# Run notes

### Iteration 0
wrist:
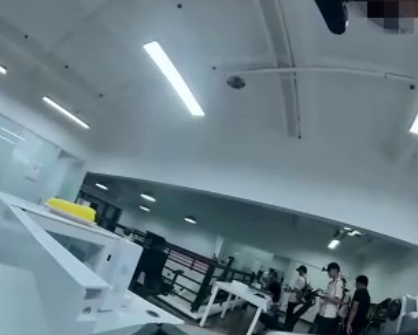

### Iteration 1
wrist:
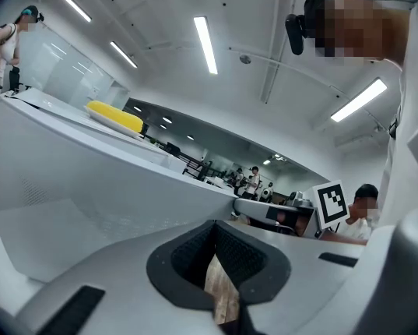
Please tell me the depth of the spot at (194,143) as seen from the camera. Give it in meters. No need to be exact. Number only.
4.9
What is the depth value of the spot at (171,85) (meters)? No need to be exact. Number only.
3.7
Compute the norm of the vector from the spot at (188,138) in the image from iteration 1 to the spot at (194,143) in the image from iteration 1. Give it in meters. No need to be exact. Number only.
0.3
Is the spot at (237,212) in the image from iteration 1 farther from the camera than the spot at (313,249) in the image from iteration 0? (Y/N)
N.
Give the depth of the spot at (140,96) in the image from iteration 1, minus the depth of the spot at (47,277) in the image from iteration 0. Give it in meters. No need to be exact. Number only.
3.9
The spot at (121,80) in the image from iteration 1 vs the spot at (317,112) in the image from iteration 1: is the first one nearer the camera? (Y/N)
N.
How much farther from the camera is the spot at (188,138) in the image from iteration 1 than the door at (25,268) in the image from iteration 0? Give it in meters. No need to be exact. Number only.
4.8
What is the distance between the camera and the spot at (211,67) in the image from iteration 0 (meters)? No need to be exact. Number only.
3.3
